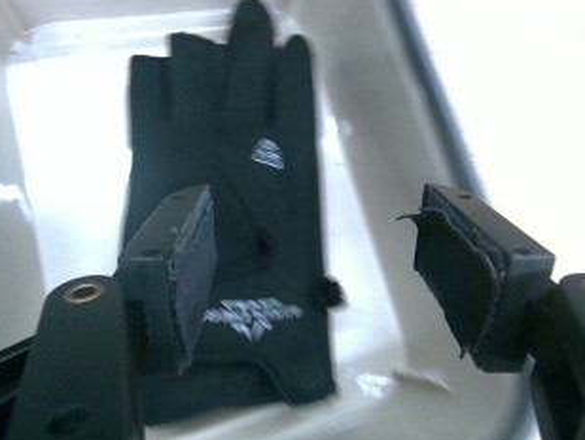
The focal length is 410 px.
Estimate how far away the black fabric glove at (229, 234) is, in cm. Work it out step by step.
Actual size: about 20.7 cm
Edge pixels: (209, 40), (247, 404)
Apparent size = sqrt((247 - 209)^2 + (404 - 40)^2) = 366 px
Distance = focal length * actual size / apparent size = 410 * 20.7 / 366 = 23.2 cm
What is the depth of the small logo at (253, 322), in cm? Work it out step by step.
Actual size: about 2.0 cm
Edge pixels: (252, 300), (255, 340)
Apparent size = sqrt((255 - 252)^2 + (340 - 300)^2) = 40 px
Distance = focal length * actual size / apparent size = 410 * 2.0 / 40 = 20.5 cm
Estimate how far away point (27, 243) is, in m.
0.207
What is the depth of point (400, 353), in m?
0.238
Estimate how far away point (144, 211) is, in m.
0.215
